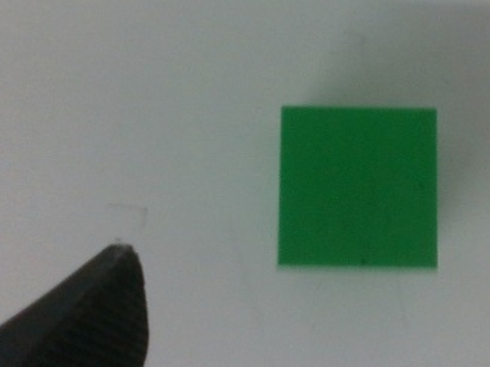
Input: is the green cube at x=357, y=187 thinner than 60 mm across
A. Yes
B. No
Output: A.
